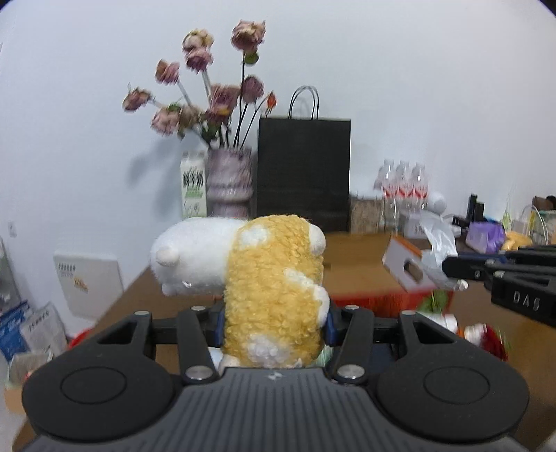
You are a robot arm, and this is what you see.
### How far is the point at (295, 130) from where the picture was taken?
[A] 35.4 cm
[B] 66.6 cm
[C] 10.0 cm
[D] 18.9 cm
B

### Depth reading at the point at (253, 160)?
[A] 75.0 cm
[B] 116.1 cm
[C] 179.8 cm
A

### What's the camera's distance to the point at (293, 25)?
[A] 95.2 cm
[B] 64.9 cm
B

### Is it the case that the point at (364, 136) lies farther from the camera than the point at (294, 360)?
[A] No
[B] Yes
B

